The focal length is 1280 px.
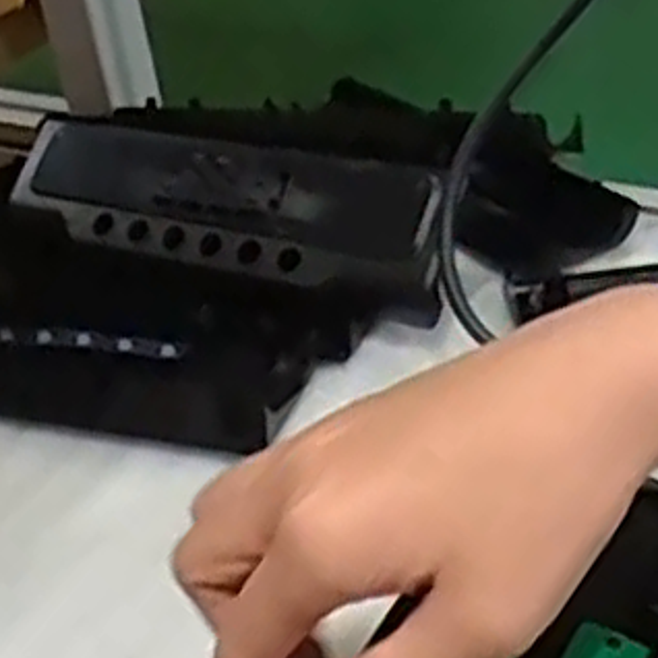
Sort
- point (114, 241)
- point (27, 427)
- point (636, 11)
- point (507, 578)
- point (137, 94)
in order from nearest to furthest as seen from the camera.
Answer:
point (507, 578) < point (27, 427) < point (114, 241) < point (137, 94) < point (636, 11)

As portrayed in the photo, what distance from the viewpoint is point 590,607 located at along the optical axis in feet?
1.11

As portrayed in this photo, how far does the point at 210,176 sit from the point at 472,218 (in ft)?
0.41

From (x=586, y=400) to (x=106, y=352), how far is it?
1.053 feet

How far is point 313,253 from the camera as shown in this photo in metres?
0.57

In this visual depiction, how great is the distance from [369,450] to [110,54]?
443mm

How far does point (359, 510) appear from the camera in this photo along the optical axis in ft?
0.98

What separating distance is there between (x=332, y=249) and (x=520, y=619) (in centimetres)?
29.4

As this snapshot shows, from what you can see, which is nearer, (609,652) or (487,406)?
(487,406)

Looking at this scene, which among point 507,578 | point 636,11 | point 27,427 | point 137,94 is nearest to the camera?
point 507,578

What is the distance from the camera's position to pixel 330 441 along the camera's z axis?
319mm

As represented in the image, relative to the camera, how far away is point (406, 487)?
0.30m

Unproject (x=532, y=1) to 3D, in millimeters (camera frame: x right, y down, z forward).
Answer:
(238, -383, 1482)

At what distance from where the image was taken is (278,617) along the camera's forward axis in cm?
31.0

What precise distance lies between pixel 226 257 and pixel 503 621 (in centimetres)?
32.1

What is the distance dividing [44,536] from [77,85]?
0.30 m

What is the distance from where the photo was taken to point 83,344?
1.906ft

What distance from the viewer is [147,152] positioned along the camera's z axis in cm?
62.3

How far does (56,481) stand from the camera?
511 mm

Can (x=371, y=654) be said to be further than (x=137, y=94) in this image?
No

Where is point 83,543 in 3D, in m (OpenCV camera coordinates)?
(-0.092, 0.080, 0.481)

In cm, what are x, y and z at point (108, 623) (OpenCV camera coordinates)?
(-7.6, 10.1, 44.9)

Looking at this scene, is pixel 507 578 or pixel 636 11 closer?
pixel 507 578
